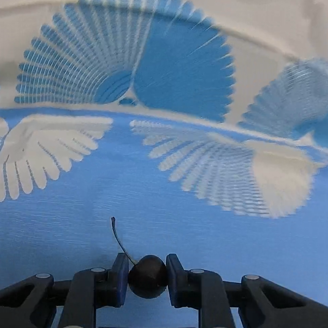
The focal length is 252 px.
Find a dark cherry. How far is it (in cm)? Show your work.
Pixel: (147, 277)
Edge pixels: (136, 263), (162, 293)
Size in the image = sqrt((162 - 136)**2 + (293 - 263)**2) = 40 px
Real size ~ 2.3 cm
Depth = focal length * real size / size in the image = 252 * 2.3 / 40 = 14.5 cm
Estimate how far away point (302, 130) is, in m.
0.334
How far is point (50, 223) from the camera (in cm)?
20.5
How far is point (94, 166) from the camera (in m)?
0.246
